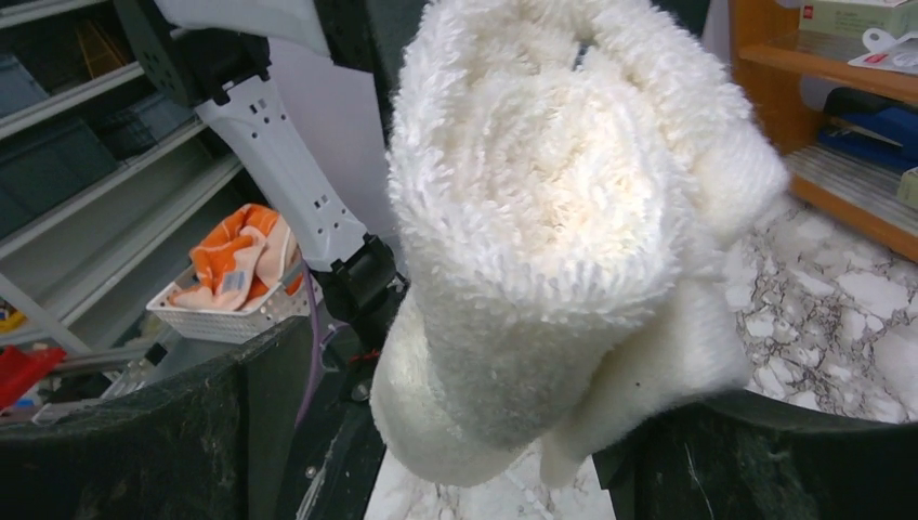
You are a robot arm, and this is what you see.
How long is a straight line from the fingertips to the cloth @ <534, 148>?
(a) 0.123 m
(b) 0.086 m
(b)
